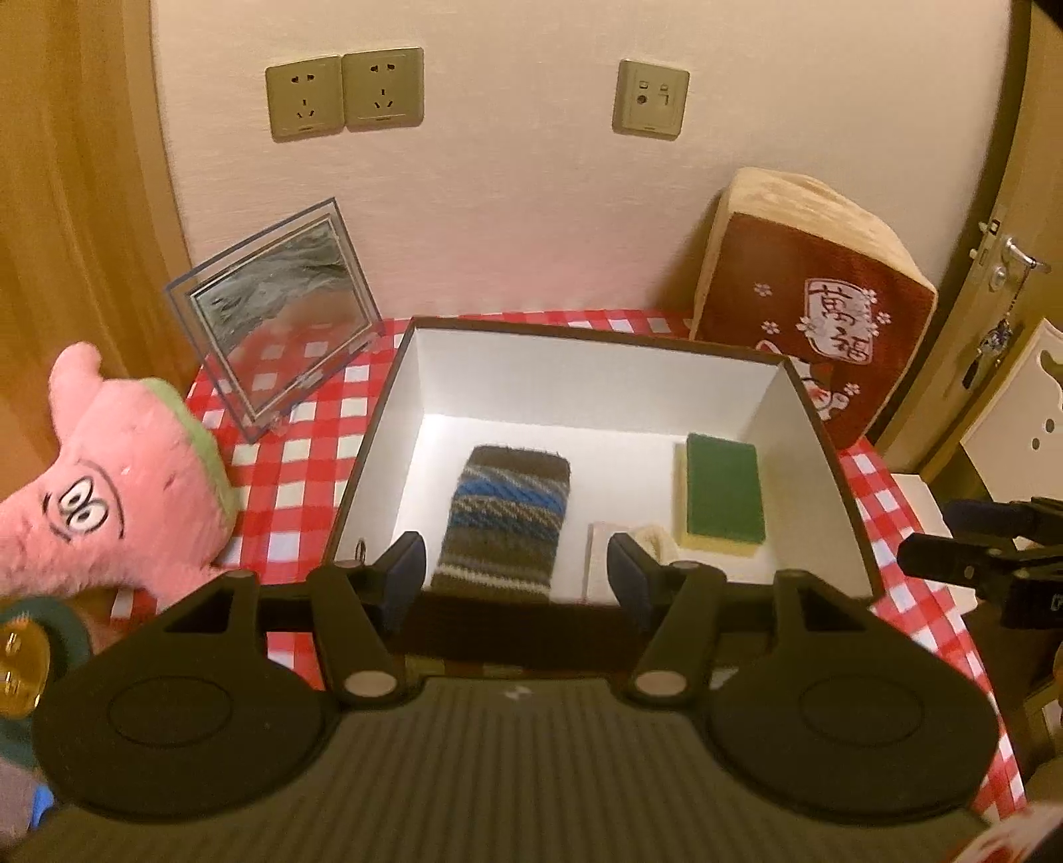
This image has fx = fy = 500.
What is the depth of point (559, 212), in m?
0.556
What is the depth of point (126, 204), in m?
0.341
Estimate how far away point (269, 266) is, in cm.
42.7
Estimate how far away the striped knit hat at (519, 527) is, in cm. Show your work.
Real size ≈ 8.8 cm
Opposite edges: (450, 514), (558, 535)
Size in the image = √((558 - 450)² + (535 - 514)²) = 110 px
Depth = focal length · real size / size in the image = 500 · 8.8 / 110 = 40.0 cm
